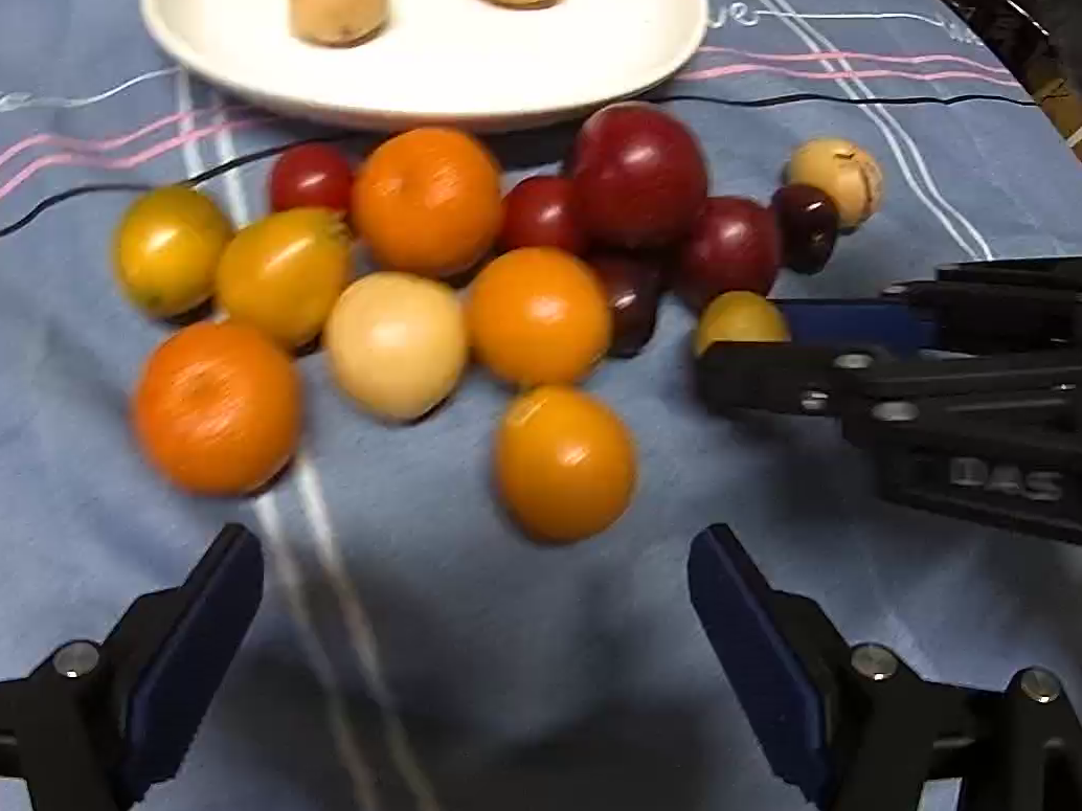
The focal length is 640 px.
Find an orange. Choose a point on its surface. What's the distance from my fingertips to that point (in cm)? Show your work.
Where the fingertips would meet: at (470, 524), depth ~ 13.1 cm
Orange: at (564, 464), depth ~ 14.8 cm
Forward = object depth - fingertip depth = 14.8 - 13.1 = 1.7 cm
Right of the fingertips ~ 2.2 cm
Down from the fingertips ~ -1.0 cm
Straight-line distance = sqrt(forward**2 + right**2 + down**2) = sqrt(1.7**2 + 2.2**2 + (-1.0)**2) = 3.0 cm
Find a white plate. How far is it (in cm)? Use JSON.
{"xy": [620, 50], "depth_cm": 25.4}
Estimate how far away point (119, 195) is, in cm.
20.2
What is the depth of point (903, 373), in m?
0.111
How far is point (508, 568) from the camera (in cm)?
16.1
